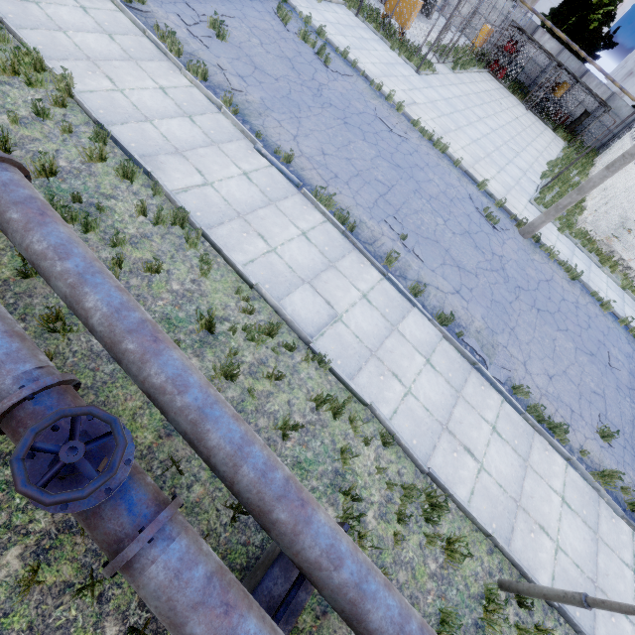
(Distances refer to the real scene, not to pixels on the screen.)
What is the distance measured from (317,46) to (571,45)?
11.1 metres

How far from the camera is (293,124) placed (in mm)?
9445

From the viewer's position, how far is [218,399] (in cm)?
353

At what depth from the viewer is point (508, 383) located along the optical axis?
308 inches

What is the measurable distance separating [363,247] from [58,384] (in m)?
6.63

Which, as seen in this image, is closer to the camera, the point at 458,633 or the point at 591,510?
the point at 458,633

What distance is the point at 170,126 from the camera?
714 centimetres

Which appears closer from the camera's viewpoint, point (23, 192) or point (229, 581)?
point (229, 581)

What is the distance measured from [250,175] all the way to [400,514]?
750cm

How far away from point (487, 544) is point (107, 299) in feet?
22.7

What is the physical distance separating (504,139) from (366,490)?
21812 mm

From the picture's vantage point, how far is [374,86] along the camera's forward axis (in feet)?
45.5

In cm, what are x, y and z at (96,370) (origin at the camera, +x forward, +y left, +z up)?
(424, 295, -71)

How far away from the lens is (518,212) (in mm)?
13883

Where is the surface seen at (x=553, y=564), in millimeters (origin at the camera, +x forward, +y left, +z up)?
(5828, -4326, -4526)

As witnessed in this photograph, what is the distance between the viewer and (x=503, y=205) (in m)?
13.0

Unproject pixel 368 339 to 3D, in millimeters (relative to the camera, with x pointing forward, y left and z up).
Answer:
(6570, -1057, -462)

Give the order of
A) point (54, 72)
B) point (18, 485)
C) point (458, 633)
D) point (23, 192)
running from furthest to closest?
point (54, 72) > point (458, 633) > point (23, 192) > point (18, 485)

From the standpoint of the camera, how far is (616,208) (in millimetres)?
14844

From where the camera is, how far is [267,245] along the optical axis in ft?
21.8

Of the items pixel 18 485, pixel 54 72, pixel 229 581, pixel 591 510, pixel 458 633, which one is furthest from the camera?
pixel 591 510

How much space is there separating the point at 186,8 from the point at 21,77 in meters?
7.03

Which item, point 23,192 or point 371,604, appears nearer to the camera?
point 371,604
